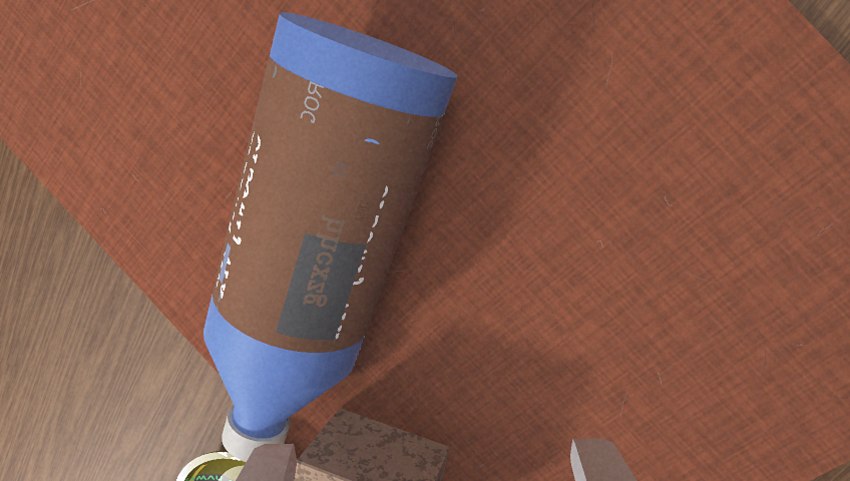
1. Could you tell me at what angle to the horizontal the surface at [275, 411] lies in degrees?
45 deg
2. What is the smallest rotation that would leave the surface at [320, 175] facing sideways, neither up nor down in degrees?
75 deg
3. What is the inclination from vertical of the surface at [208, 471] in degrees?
51 deg
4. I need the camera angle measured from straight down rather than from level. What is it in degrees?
23 deg
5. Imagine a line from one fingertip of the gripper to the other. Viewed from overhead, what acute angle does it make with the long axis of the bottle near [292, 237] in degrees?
69 deg
